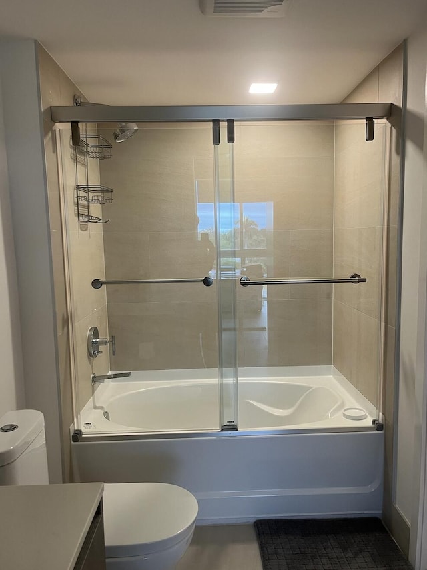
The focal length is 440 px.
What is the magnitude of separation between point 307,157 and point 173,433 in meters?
1.72

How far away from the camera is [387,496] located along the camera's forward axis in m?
2.27

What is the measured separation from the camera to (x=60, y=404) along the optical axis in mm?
2137

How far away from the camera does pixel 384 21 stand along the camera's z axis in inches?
71.4

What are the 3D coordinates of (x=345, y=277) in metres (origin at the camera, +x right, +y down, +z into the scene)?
(0.77, -0.04, 2.56)

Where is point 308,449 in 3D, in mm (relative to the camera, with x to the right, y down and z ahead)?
(502, 867, 2303)

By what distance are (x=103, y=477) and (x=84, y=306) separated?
2.99ft

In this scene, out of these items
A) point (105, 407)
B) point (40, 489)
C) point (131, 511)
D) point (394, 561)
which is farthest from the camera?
point (105, 407)

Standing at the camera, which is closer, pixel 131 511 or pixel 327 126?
pixel 131 511

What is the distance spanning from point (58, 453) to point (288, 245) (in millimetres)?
1675

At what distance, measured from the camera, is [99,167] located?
2.43m

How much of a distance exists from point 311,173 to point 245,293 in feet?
2.67

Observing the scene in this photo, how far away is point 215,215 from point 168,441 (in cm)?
124

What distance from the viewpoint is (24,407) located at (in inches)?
82.9

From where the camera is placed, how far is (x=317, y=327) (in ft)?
9.07

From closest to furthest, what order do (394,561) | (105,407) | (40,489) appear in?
1. (40,489)
2. (394,561)
3. (105,407)

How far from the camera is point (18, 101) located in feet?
6.43

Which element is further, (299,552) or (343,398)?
(343,398)

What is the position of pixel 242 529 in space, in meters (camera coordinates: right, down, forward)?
(0.15, 1.27, 2.27)

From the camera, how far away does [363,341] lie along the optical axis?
2508 millimetres

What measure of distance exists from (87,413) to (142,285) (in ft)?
2.58

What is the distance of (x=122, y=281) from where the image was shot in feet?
8.50

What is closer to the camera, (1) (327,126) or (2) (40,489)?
(2) (40,489)
